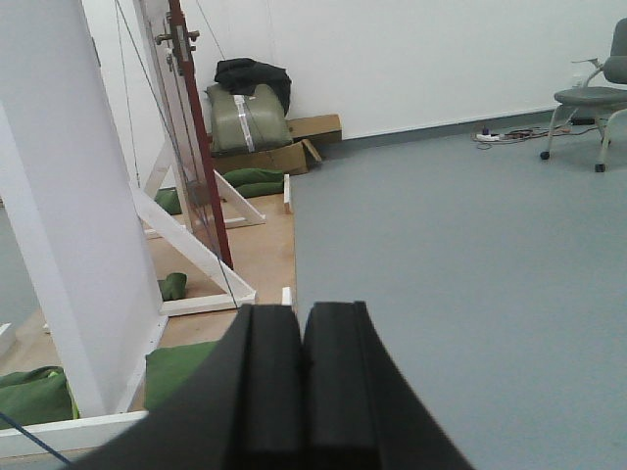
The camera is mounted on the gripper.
the point at x=409, y=285 range from camera:
1.9 m
the metal handle seen at x=173, y=40 range from camera:
1.7 m
the brown door seen at x=201, y=166 range from camera:
1.9 m
the white panel seen at x=59, y=196 range from camera:
1.3 m
the point at x=280, y=105 range from camera:
3.9 m
